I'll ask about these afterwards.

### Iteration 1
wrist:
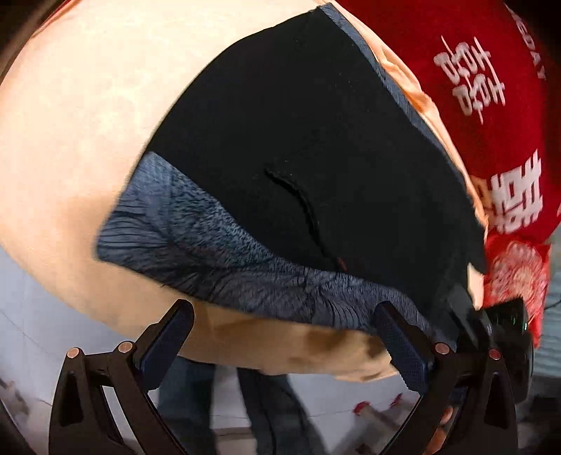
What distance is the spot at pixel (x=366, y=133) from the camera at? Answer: 6.7 inches
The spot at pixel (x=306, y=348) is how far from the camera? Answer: 8.1 inches
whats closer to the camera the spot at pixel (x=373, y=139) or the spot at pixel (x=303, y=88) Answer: the spot at pixel (x=303, y=88)

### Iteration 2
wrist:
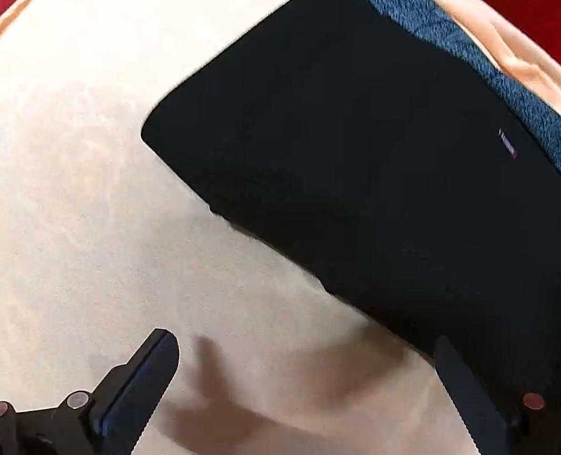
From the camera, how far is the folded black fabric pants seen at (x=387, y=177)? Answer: 5.7 inches
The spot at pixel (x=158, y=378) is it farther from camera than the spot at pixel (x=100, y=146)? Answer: no
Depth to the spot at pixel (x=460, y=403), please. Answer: 3.0 inches

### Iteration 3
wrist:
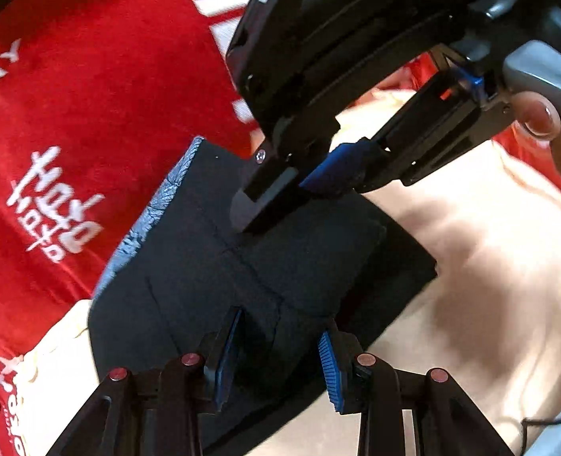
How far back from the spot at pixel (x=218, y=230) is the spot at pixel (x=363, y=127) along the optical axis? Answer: 6.2 inches
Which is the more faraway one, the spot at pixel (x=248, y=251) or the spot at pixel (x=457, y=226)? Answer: the spot at pixel (x=457, y=226)
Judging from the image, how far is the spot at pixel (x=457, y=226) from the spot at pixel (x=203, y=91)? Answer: 11.4 inches

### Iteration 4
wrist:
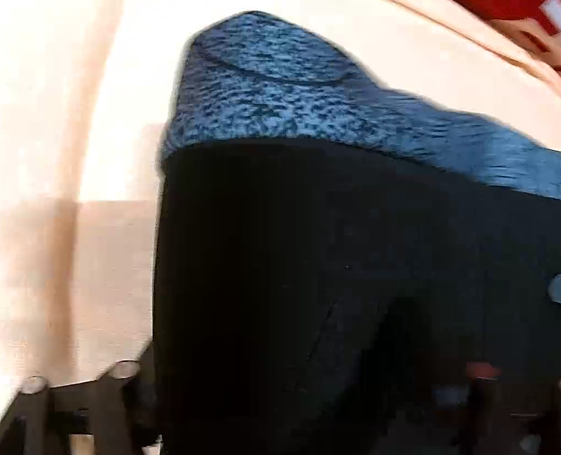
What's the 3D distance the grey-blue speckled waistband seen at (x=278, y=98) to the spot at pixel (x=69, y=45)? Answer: 5.9 inches
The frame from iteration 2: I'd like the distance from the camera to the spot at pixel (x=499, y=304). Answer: 5.5 inches
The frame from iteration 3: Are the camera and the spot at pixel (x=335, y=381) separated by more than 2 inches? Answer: yes
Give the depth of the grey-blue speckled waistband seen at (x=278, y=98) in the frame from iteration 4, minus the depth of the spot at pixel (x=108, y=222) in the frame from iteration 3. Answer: -5.7 inches
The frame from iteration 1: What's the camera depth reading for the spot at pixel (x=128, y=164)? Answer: 3.9 inches
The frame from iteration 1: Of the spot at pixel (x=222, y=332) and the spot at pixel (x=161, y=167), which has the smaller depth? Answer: the spot at pixel (x=161, y=167)
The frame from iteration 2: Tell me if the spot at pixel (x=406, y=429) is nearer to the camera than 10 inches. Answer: yes
